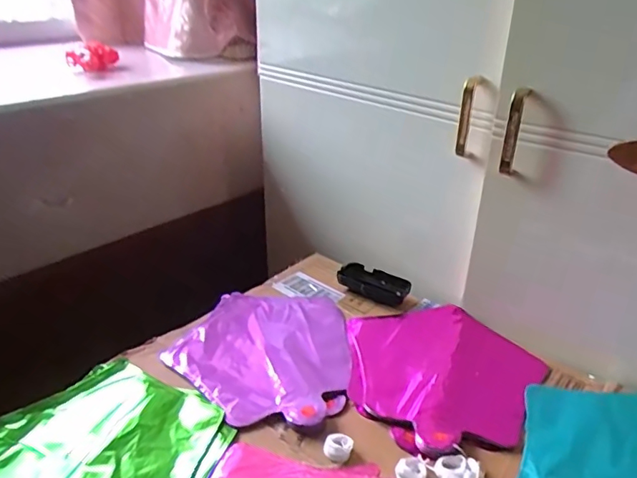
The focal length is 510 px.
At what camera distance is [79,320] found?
1078 millimetres

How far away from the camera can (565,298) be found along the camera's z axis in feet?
2.141

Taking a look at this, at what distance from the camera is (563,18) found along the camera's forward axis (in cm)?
61.9

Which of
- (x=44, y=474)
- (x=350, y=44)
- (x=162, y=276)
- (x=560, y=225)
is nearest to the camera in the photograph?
(x=44, y=474)

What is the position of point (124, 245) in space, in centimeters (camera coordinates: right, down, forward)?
(-40.6, 1.4, 107.6)

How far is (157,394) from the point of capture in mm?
606

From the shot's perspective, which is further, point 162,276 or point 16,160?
point 162,276

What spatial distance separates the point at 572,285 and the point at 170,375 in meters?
0.519

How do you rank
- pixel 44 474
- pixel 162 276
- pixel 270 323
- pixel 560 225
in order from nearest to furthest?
1. pixel 44 474
2. pixel 560 225
3. pixel 270 323
4. pixel 162 276

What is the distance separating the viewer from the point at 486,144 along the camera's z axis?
671 millimetres

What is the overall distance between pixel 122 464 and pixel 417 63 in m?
0.908

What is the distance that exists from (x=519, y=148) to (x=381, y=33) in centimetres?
52.5

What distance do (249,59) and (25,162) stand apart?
0.602m

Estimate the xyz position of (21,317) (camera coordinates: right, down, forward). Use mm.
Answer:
(-550, 145, 951)

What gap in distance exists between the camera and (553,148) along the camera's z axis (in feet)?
1.982

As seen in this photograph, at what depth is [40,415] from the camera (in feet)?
1.863

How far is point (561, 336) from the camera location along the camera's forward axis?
65.9cm

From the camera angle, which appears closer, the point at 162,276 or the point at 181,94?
the point at 181,94

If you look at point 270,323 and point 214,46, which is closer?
point 270,323

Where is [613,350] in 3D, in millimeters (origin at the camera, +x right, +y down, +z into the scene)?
(366, 139, 640)

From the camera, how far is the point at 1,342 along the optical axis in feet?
3.158

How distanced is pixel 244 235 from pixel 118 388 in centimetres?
78.5

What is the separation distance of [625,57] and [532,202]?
0.235 metres
